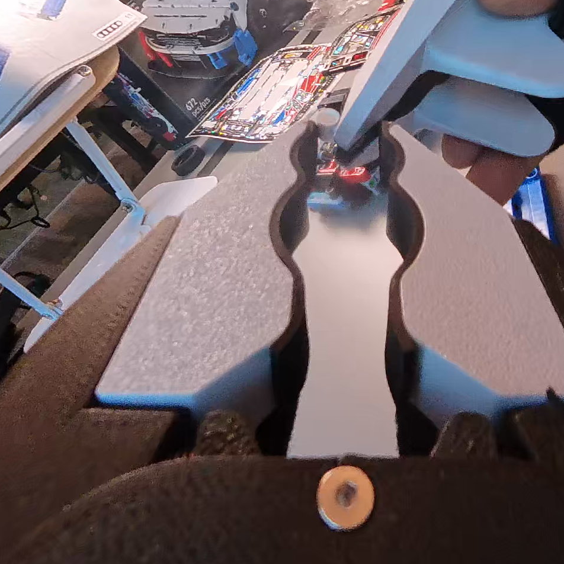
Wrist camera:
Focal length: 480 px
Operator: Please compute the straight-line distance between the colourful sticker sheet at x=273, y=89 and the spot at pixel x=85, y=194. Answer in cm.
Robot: 318 cm
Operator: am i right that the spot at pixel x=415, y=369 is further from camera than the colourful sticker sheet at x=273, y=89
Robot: Nope
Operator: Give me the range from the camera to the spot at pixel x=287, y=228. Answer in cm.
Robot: 10 cm
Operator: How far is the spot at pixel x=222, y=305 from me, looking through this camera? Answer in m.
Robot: 0.08 m
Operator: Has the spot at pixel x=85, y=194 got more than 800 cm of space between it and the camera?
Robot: Nope
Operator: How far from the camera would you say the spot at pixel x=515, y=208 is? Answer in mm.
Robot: 244 mm
